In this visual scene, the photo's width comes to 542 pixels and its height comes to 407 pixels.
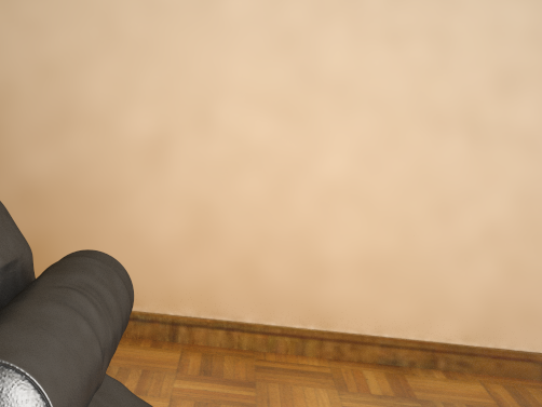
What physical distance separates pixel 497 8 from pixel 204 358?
1622mm

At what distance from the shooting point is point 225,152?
350 cm

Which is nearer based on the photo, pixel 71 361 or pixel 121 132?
pixel 71 361

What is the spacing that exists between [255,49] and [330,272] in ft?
2.81

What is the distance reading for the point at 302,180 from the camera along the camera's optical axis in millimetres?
3518

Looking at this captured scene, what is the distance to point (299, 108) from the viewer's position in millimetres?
3485

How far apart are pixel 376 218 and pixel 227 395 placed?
0.89 meters

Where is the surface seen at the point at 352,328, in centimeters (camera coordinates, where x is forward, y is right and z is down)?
(359, 29, 44)

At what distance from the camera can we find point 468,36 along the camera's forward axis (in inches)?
137

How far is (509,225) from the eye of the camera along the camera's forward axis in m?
3.56

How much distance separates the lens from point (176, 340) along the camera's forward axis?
3.57 metres

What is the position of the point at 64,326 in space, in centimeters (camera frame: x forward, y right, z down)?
(96, -21, 12)

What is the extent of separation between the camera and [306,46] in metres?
3.46

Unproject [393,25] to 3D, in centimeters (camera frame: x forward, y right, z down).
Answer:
(346, 44, -64)

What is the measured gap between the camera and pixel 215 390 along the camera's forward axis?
308 centimetres

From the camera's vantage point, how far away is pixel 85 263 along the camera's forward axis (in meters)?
1.23

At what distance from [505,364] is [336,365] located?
2.01ft

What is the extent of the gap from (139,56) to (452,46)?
3.72 feet

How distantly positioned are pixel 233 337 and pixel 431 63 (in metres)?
1.23

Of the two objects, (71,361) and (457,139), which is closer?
(71,361)
